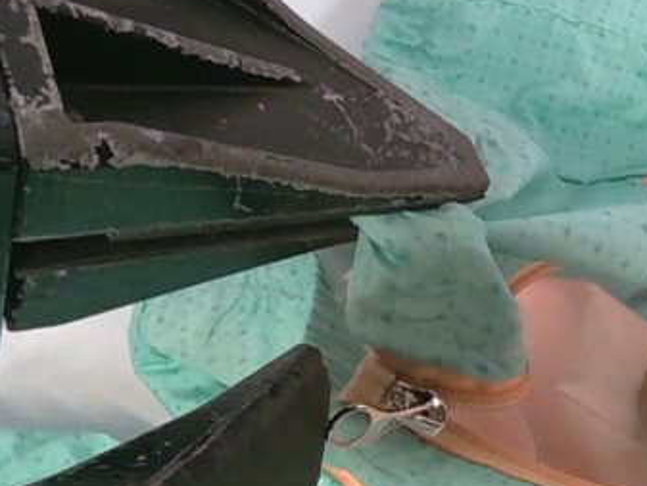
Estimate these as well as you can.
**Guess how far point [569, 112] is from the lens. (in centimetres) Leave out the unit.**
30.5

**Between point [250, 296] and point [569, 112], how far is it, in centimetres? Leave out the unit.**
13.6

**Measured from the camera, is point [265, 456] farther than point [634, 354]? Answer yes or no.**
No.

**Point [160, 104] is how far from the camera, in centimetres? Leave out the unit.**
13.4

**Need depth of point [498, 387] from the camera. (in centimetres) Leave out the unit.**
15.5

**depth from camera for point [404, 194]
(in centimetres) Leave out the unit.**
14.5

**Find the distance between point [250, 296] and the camera. (in centimetres) Leave out the unit.**
27.8

